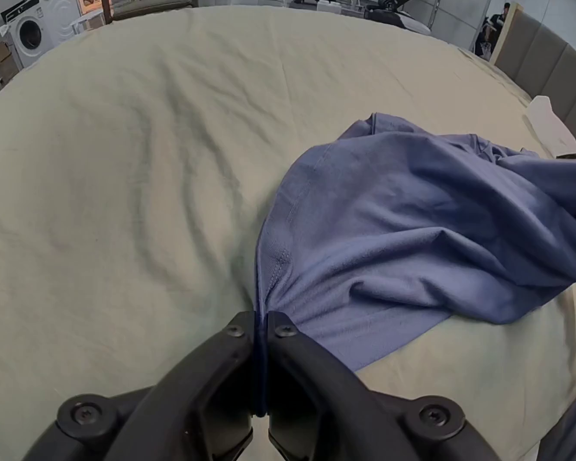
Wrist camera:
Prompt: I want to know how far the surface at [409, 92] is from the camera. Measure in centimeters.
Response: 33.9 cm.

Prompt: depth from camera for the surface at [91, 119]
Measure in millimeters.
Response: 227 mm.

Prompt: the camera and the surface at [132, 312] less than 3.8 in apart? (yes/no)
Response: No.

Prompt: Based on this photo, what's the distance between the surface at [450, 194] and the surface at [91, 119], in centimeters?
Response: 42.0 cm.

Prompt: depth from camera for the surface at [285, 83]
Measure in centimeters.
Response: 29.4 cm.

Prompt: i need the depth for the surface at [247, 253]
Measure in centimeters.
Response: 17.3 cm.

